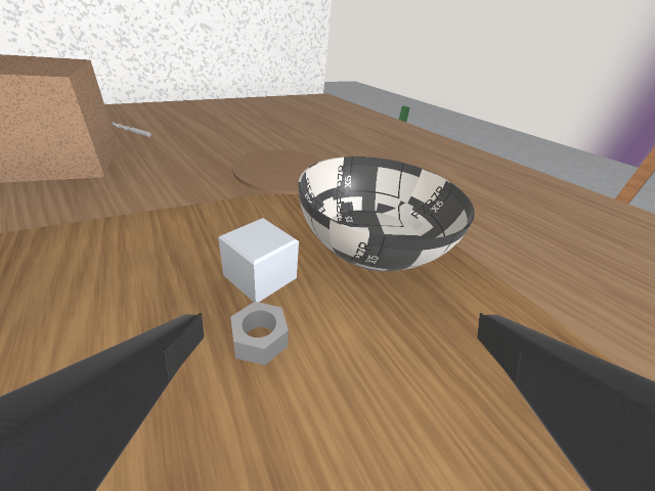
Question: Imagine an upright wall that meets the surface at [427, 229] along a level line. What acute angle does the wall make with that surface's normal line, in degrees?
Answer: 48

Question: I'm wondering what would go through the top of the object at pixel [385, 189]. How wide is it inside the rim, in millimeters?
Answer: 119

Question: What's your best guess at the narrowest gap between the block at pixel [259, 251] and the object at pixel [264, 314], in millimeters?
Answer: 9

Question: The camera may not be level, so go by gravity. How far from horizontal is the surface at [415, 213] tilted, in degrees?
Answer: 51

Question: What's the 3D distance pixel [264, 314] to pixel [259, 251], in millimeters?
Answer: 34

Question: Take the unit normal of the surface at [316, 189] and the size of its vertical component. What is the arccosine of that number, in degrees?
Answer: 66

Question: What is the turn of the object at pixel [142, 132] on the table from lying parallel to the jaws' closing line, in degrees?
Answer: 23

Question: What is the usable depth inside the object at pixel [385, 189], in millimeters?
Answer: 41

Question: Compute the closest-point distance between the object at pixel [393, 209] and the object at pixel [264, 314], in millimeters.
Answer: 52

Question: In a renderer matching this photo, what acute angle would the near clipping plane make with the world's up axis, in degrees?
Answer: 37

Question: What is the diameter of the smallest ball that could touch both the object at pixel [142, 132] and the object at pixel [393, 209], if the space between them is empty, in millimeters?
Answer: 244

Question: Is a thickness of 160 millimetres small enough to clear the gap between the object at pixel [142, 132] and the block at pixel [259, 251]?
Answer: yep

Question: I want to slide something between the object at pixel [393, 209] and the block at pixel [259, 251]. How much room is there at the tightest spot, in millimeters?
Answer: 18

